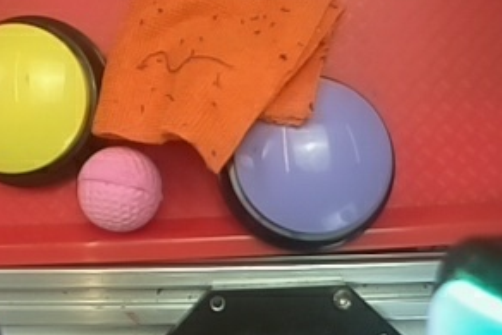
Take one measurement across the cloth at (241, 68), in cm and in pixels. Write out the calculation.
Physical span: about 9.8 cm
Opposite edges: (122, 31), (315, 92)
Span in pixels = sqrt((315 - 122)^2 + (92 - 31)^2) = 202 px
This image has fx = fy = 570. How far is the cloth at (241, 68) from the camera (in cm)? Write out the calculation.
Distance from the camera = focal length * physical span / span in pixels = 570 * 9.8 / 202 = 27.7 cm
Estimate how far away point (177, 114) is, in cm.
24.3
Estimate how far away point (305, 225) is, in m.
0.259
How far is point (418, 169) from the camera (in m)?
0.295
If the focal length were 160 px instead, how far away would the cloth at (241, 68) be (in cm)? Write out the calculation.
Distance from the camera = focal length * physical span / span in pixels = 160 * 9.8 / 202 = 7.8 cm
